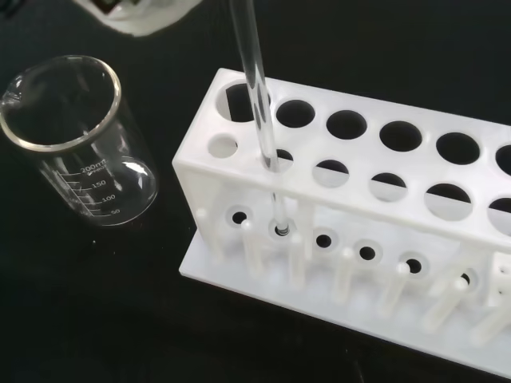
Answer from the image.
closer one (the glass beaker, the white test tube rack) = white test tube rack
